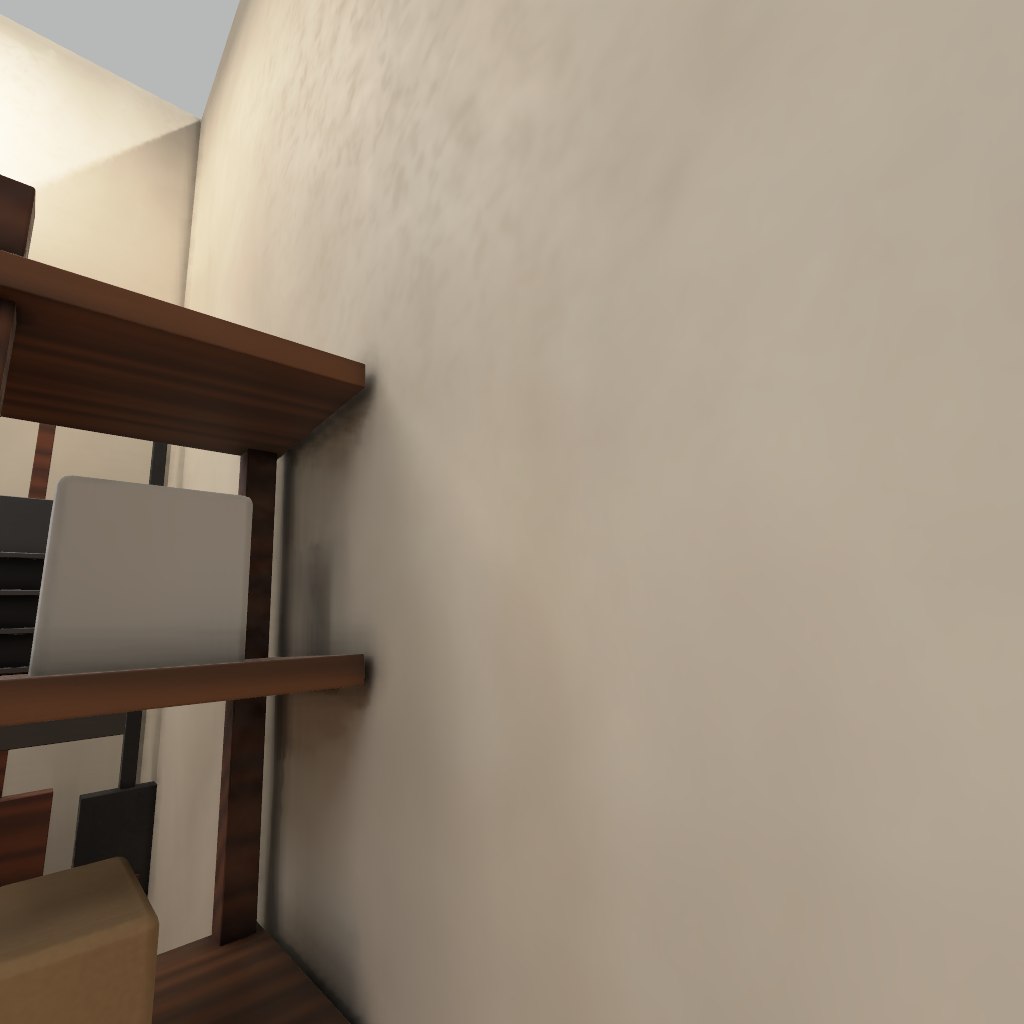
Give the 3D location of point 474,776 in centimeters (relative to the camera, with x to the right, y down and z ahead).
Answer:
(-2.8, 20.0, 40.1)

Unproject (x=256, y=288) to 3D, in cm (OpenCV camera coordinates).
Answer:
(-50.9, -44.5, 105.6)

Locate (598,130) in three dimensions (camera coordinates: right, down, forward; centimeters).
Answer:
(6.1, -27.1, 37.6)

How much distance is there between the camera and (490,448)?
43.0 centimetres

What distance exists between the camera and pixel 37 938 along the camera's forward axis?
1.166 feet

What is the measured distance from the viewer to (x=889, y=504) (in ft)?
0.727

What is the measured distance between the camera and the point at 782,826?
23.9 cm

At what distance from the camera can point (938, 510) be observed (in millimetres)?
209

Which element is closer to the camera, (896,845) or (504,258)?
(896,845)

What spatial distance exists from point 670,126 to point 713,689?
0.335m

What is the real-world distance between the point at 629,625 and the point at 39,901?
505 millimetres

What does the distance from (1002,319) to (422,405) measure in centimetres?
42.0

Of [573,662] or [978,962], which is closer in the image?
[978,962]

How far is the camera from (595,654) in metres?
0.328

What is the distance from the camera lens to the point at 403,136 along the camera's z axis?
2.028 ft

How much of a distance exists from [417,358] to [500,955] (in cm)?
49.8

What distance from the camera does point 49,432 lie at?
1.255m

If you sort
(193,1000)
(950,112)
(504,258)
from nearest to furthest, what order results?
(950,112) < (504,258) < (193,1000)

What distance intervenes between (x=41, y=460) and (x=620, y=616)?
4.894 feet

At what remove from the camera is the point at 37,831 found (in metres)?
1.083

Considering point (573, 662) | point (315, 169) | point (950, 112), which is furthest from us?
point (315, 169)

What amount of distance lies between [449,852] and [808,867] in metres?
0.279

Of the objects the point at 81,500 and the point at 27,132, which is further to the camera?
the point at 27,132
